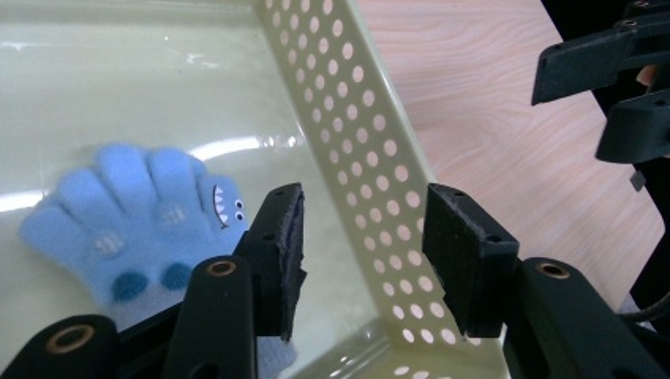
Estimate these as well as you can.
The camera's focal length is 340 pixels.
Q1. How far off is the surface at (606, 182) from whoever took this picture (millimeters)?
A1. 463

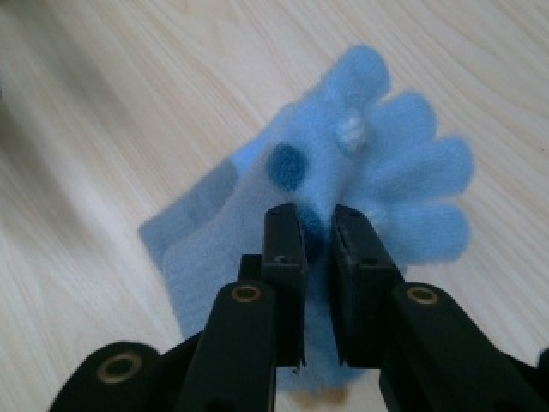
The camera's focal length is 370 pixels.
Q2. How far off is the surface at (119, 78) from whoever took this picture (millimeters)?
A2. 242

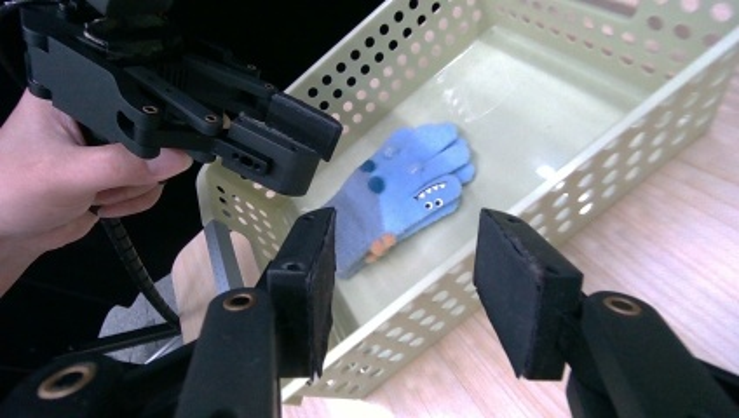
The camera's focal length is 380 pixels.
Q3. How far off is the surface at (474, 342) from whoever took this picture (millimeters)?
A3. 223

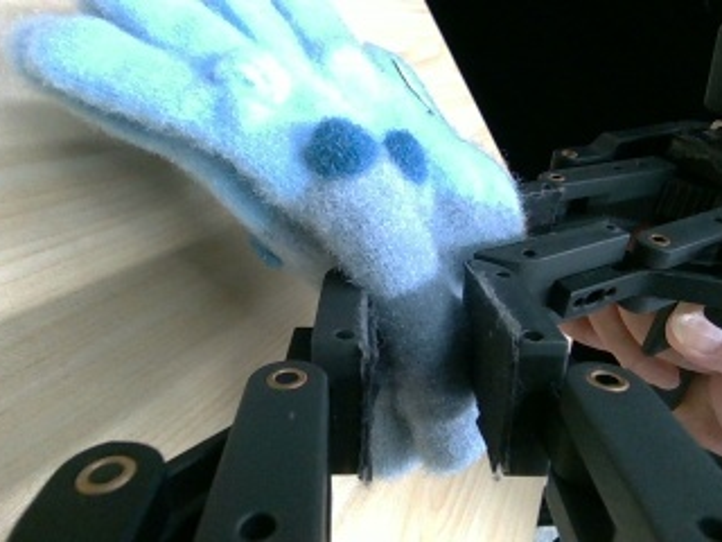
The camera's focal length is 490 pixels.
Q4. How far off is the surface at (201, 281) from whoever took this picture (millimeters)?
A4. 140

